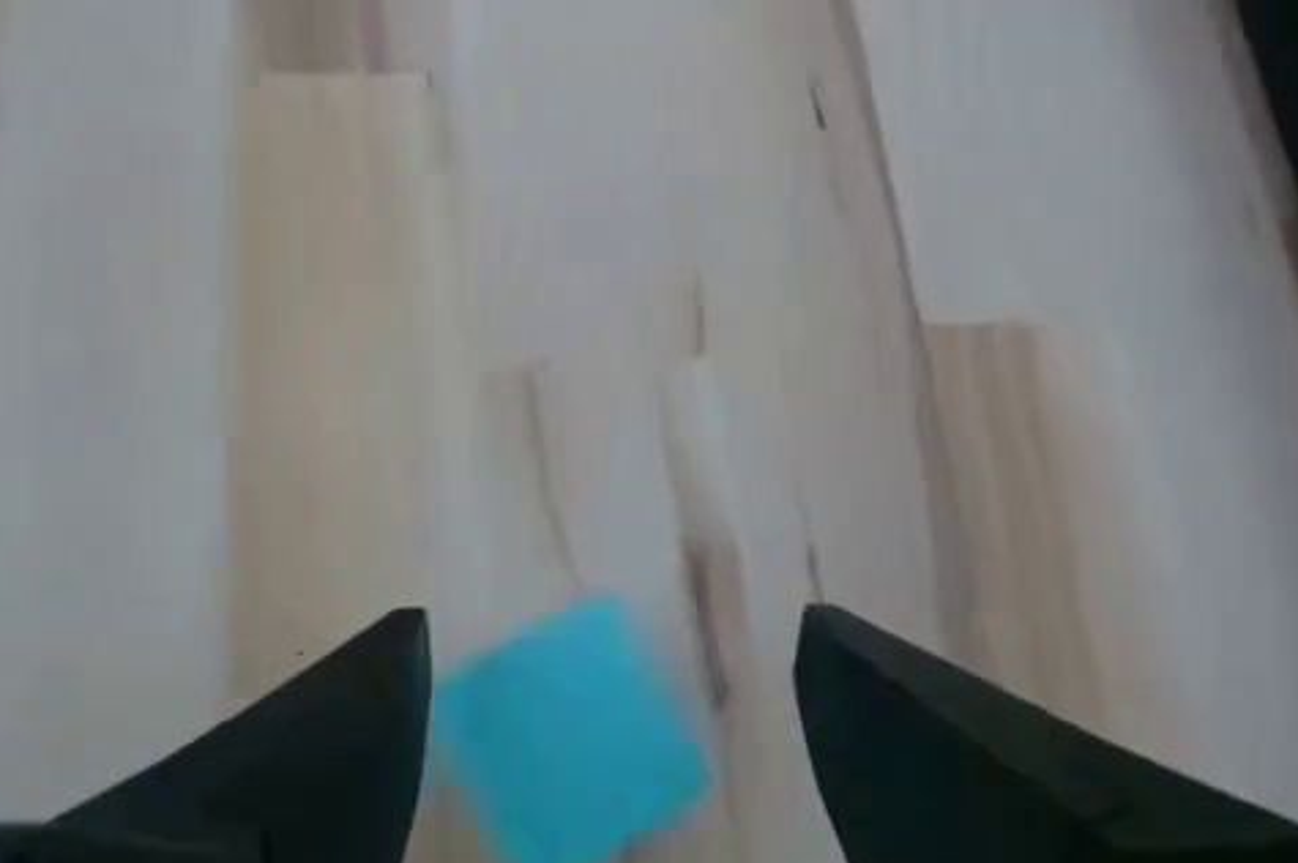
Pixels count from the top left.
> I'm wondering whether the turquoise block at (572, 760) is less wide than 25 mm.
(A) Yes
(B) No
(B)
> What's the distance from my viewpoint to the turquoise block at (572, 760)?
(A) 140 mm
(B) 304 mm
(A)
